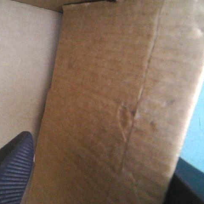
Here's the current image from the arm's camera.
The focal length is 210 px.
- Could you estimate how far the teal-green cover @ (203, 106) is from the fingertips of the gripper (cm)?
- 13.7 centimeters
